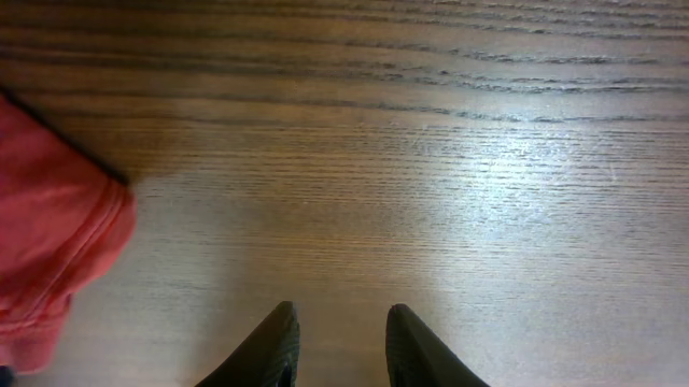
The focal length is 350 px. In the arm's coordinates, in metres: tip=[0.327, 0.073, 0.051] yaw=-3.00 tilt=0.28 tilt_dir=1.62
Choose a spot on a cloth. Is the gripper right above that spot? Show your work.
Cloth: pixel (68, 216)
Where the gripper would land: (346, 181)
Gap right in the picture ≈ -0.108 m
Gap up in the picture ≈ -0.007 m
Picture right, in the arm's axes = (cos(yaw), sin(yaw)) = (cos(-3.00), sin(-3.00)) = (-0.990, -0.141)
Picture up, in the arm's axes = (-sin(yaw), cos(yaw)) = (0.141, -0.990)
Move = gap right · picture right + gap up · picture up = -0.108 · (-0.990, -0.141) + (-0.007) · (0.141, -0.990) = (0.106, 0.022) m
Goal = tip + move = (0.327, 0.073) + (0.106, 0.022) = (0.433, 0.095) m
Distance to move = √(0.106² + 0.022²) = 0.108 m
Lined up (within 0.02 m)? 0.108 ≥ 0.02, so no
